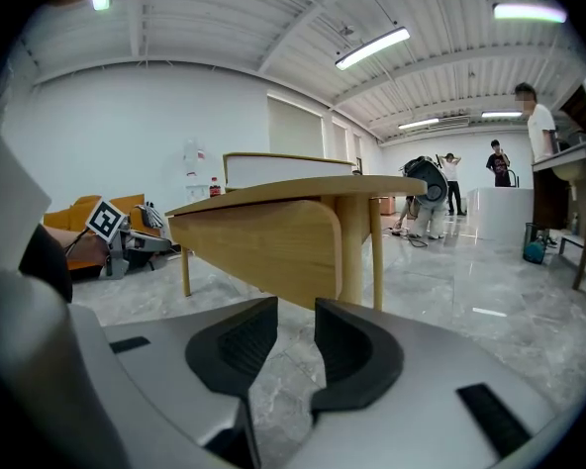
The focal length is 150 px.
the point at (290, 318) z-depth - 0.546 m
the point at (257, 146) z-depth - 2.066 m
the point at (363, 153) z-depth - 4.005 m
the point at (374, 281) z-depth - 0.478 m
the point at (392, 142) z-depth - 4.077 m
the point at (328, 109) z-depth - 2.874 m
